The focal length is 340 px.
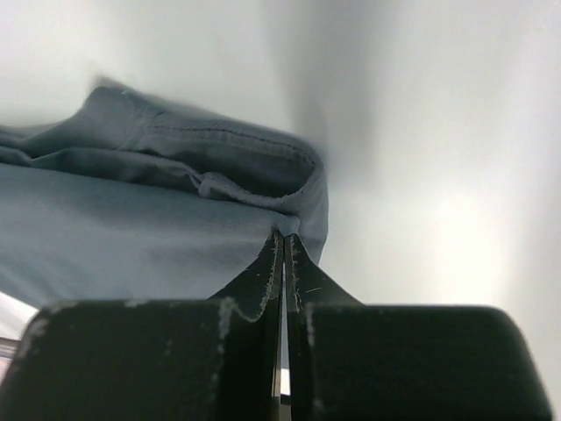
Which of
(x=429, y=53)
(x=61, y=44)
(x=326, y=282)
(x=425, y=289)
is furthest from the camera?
(x=425, y=289)

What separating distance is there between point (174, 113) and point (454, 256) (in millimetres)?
171

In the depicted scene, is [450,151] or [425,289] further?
[425,289]

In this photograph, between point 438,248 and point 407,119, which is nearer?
point 407,119

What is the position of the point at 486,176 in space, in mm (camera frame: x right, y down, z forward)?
(94, -15, 157)

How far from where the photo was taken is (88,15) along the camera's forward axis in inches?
5.91

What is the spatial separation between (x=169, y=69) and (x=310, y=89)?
0.219 feet

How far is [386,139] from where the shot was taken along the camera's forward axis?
0.515ft

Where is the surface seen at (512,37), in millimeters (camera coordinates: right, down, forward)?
(81, -61, 120)

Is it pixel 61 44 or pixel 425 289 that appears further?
pixel 425 289

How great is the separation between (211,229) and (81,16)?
0.368 feet

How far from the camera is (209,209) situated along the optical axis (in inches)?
6.69

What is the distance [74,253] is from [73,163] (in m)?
0.060

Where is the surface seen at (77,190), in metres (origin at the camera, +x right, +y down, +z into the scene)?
(-0.110, -0.010, 0.181)

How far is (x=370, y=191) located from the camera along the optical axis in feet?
0.585

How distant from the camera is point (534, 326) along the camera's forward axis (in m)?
0.215

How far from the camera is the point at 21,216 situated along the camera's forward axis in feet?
0.636

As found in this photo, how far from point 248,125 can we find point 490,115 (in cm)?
10.7

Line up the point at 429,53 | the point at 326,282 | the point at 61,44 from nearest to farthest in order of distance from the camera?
the point at 326,282, the point at 429,53, the point at 61,44

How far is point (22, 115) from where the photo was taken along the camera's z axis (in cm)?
19.7

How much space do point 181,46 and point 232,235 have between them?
88mm

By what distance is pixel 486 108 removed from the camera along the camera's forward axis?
13.7 centimetres

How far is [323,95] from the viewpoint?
0.150m
